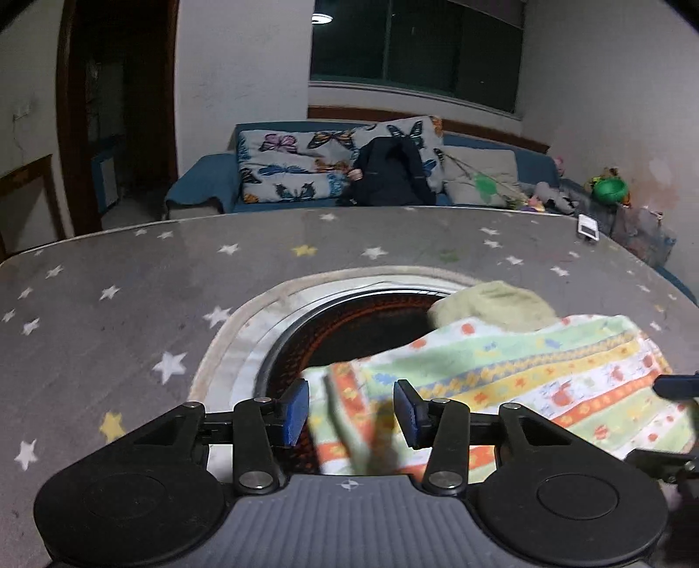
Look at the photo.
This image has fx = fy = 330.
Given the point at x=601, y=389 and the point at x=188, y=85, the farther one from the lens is the point at x=188, y=85.
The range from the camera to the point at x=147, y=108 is 2.4 m.
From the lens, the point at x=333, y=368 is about 0.2 m away.
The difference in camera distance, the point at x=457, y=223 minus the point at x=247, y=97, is -1.0 m.
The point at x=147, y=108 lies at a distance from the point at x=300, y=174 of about 2.6 m.
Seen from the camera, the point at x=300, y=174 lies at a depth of 1.5 m.
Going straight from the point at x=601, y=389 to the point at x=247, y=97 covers 1.9 m.
